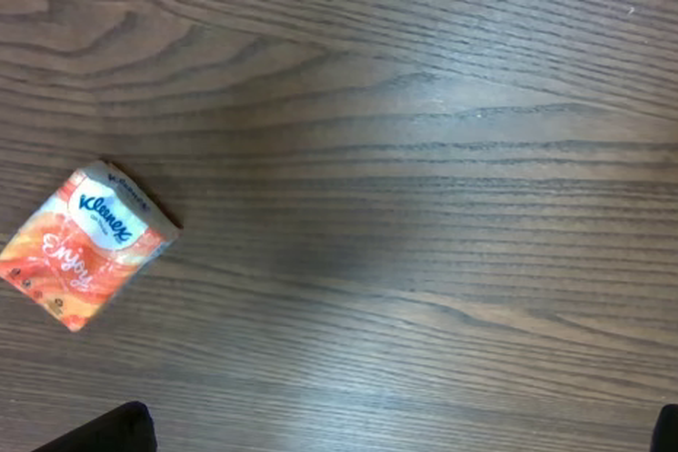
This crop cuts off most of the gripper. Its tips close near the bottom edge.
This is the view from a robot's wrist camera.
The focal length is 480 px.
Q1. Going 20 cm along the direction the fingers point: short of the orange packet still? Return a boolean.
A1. False

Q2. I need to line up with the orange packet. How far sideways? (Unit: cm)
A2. 15.6 cm left

